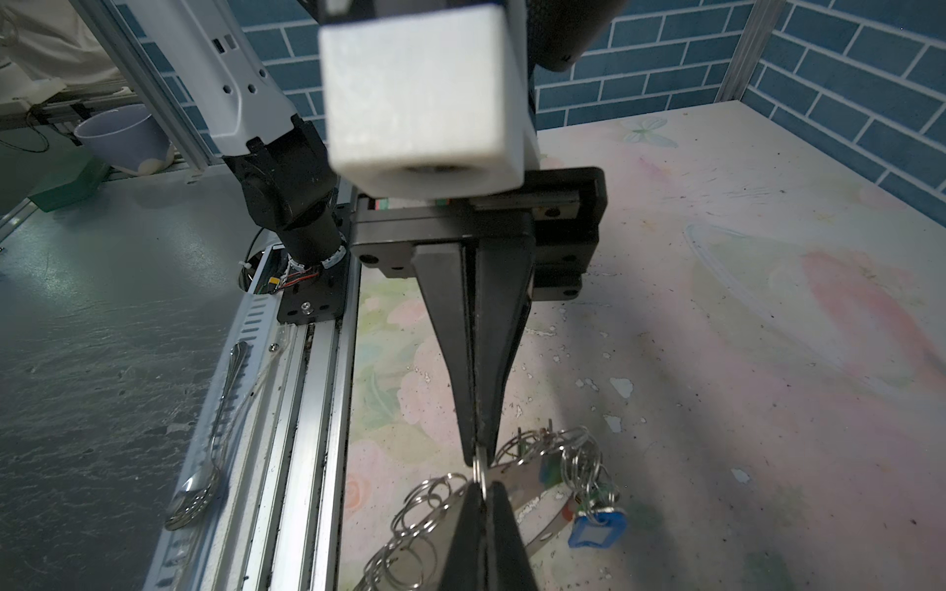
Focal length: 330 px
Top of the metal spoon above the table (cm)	2.1
